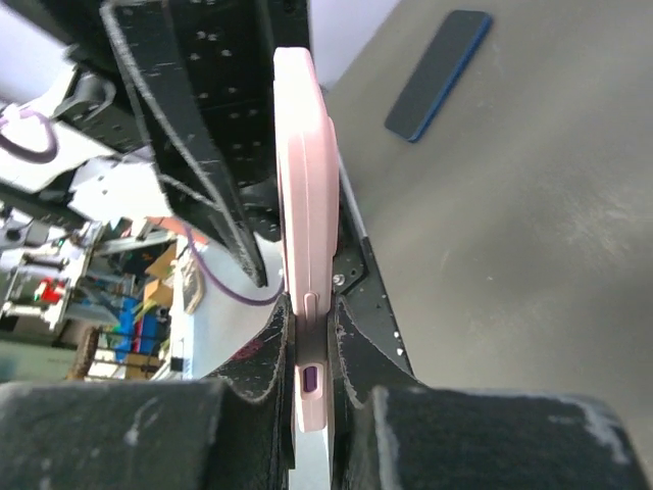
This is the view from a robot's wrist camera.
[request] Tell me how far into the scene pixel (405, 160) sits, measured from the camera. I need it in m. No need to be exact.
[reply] 0.45
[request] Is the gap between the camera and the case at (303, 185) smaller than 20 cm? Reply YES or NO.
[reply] YES
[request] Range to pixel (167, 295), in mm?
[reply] 2518
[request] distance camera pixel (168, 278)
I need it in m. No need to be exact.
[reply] 2.51
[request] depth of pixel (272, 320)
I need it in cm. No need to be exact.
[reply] 11
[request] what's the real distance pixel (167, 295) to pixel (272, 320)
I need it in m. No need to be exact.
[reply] 2.61
